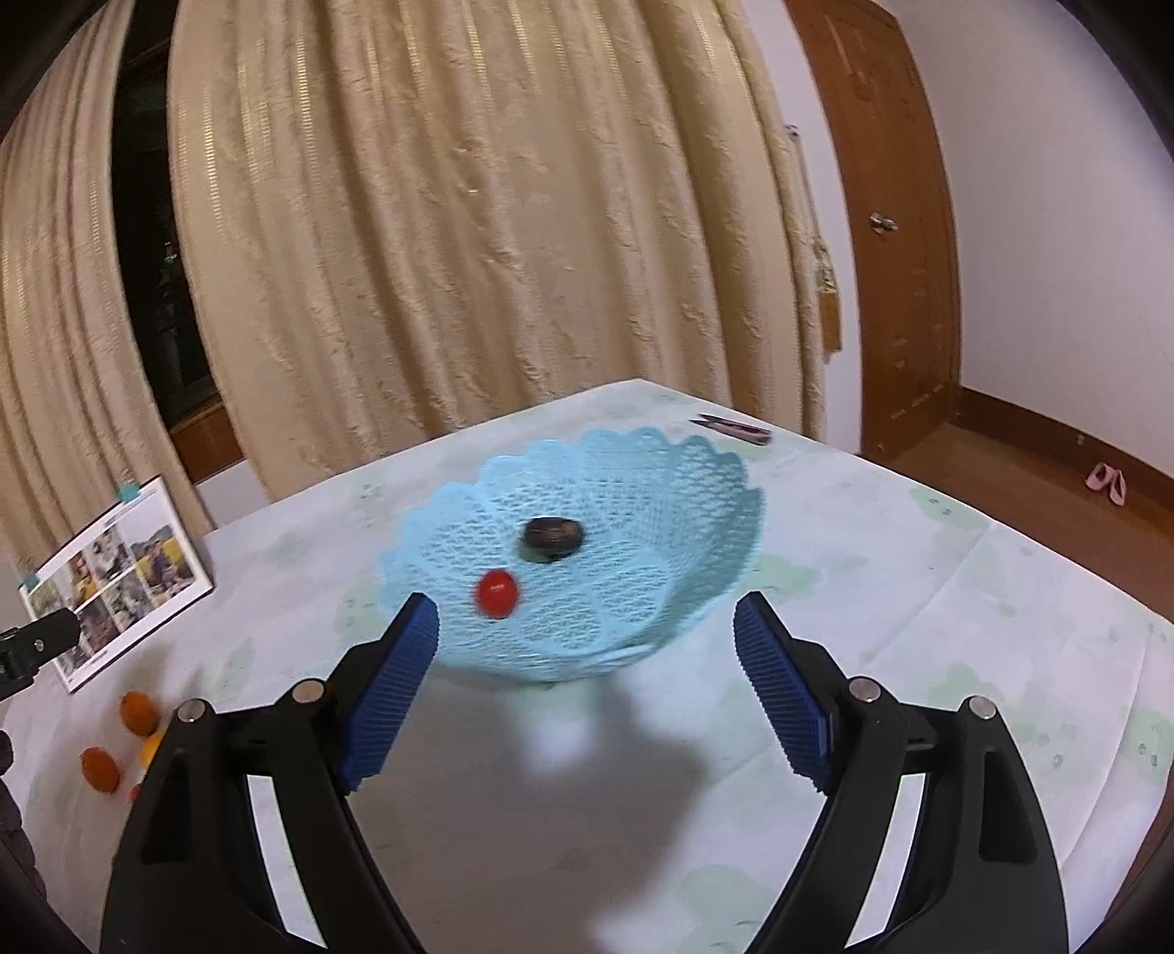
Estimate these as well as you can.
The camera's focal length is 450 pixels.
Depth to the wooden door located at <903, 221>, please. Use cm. 115.4 centimeters
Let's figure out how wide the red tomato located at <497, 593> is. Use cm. 2.6 centimeters
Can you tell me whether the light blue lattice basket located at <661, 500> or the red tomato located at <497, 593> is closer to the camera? the red tomato
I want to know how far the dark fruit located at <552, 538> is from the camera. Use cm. 28.3 centimeters
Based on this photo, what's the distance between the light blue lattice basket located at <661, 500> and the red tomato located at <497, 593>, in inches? 4.9 inches
